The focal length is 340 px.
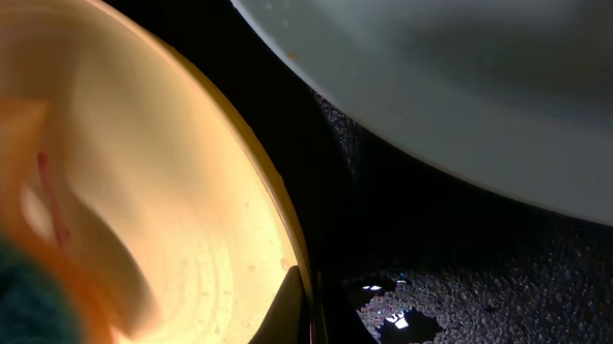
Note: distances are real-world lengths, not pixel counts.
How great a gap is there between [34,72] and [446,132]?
5.04 inches

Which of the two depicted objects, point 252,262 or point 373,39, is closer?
point 373,39

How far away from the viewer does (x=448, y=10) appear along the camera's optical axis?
68 mm

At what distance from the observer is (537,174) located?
0.210 ft

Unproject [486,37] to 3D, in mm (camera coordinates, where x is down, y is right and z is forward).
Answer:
(-27, 37, 68)

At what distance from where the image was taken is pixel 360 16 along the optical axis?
7.2 centimetres

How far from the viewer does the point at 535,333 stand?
3.42 inches

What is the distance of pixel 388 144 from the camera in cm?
8.3

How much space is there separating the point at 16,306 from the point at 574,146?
0.509 feet

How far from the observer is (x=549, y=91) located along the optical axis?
0.067 metres

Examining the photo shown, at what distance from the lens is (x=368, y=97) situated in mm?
69

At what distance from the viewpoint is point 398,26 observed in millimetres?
72

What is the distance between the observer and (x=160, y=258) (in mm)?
114

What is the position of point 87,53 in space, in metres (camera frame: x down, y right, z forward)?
(-0.036, -0.066, 0.099)

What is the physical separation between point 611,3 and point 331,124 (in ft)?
0.189

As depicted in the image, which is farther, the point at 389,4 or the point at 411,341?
the point at 411,341

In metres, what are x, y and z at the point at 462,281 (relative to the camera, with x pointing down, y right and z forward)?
(0.029, 0.041, 0.089)

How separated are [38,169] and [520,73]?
0.149 meters

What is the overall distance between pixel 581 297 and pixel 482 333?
2.5 centimetres

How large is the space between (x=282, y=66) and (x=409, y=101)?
0.034 m

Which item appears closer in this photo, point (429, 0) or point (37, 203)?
point (429, 0)
